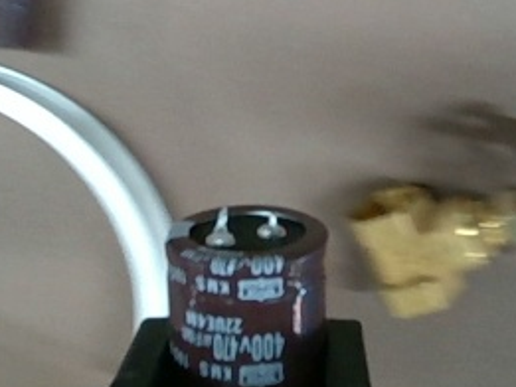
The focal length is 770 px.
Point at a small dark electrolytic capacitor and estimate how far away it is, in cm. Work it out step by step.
Pixel: (244, 265)
Edge pixels: (171, 350), (323, 350)
Span in pixels = 323 - 171 = 152 px
True span ≈ 2.7 cm
Distance from the camera = focal length * true span / span in pixels = 770 * 2.7 / 152 = 13.7 cm
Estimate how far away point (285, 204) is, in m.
0.251
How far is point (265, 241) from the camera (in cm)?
13.8
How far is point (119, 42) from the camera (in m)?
0.242
